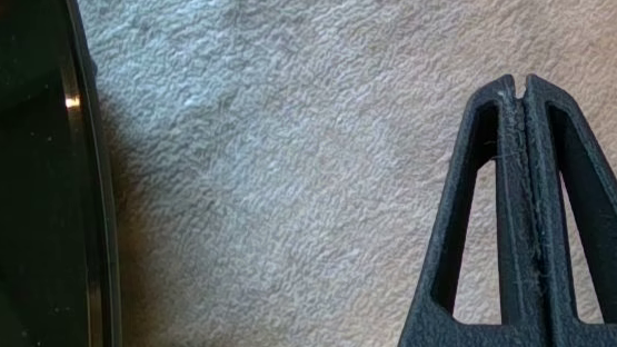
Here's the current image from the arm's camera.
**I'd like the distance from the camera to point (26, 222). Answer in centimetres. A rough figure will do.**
Close to 23 cm.

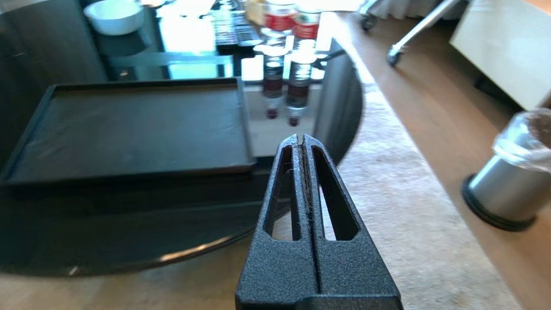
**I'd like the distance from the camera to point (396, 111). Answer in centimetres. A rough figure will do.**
Close to 137 cm.

